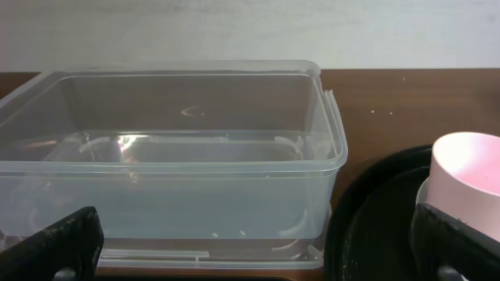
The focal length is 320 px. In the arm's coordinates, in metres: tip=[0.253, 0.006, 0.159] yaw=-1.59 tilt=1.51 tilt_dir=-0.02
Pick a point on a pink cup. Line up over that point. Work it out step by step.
Pink cup: pixel (493, 182)
Spot straight below the gripper: below the picture
Error right in the picture ≈ 0.194 m
Error up in the picture ≈ 0.129 m
Picture right, in the arm's axes = (cos(yaw), sin(yaw)) = (cos(-1.59), sin(-1.59)) = (-0.019, -1.000)
Picture up, in the arm's axes = (-sin(yaw), cos(yaw)) = (1.000, -0.019)
Move = error right × picture right + error up × picture up = 0.194 × (-0.019, -1.000) + 0.129 × (1.000, -0.019) = (0.125, -0.196) m
Target = tip + move = (0.253, 0.006) + (0.125, -0.196) = (0.378, -0.190) m
Length of the move = √(0.125² + (-0.196)²) = 0.232 m
Lined up already (within 0.02 m)? 0.232 ≥ 0.02, so no
